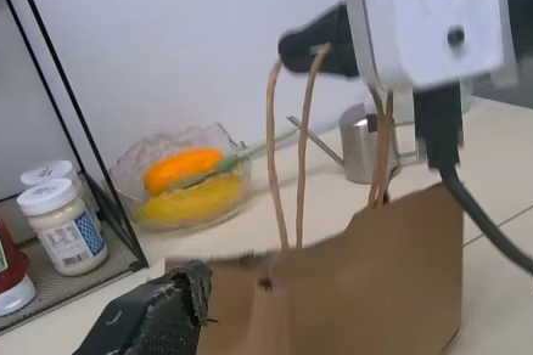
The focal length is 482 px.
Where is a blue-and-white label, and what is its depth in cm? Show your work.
Position in the image: (72, 227)
Edges: (65, 223), (82, 262)
Apparent size = √((82 − 65)² + (262 − 223)²) = 43 px
Physical size ≈ 4.6 cm
Depth = focal length × physical size / apparent size = 482 × 4.6 / 43 = 51.6 cm
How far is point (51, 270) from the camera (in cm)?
53.9
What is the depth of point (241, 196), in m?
0.614
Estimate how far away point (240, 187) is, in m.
0.609
